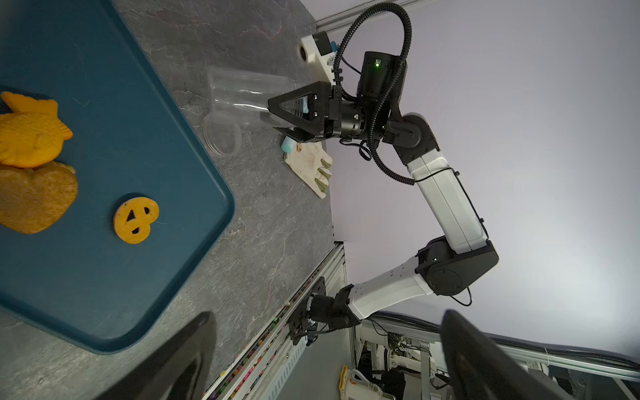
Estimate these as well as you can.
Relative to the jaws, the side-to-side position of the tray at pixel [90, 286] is 22 centimeters left.
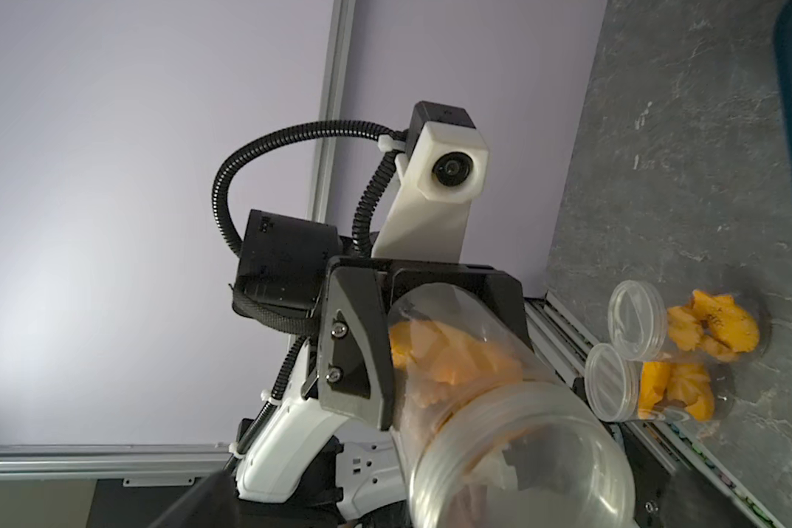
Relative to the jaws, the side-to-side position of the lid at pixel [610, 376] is 14 centimeters right.
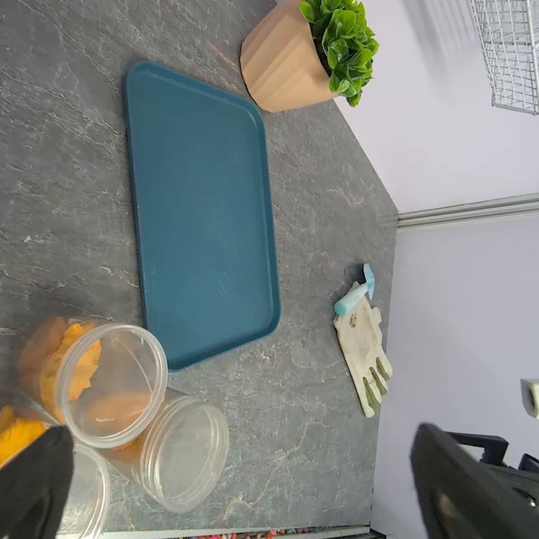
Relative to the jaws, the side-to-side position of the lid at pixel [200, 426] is 2 centimeters left.
